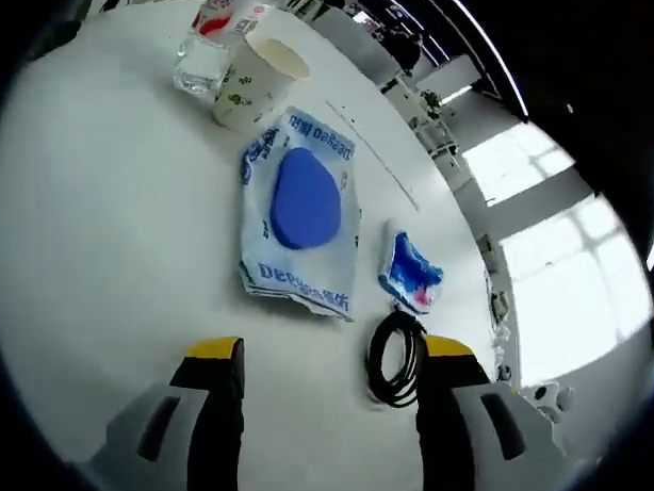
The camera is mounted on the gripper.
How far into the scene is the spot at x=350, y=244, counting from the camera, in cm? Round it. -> 22cm
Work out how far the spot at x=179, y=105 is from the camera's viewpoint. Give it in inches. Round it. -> 6in
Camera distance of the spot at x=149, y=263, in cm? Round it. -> 10cm
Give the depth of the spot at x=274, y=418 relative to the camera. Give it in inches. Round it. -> 5in
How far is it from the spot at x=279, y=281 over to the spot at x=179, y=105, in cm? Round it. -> 18cm
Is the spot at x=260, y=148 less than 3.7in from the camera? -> No
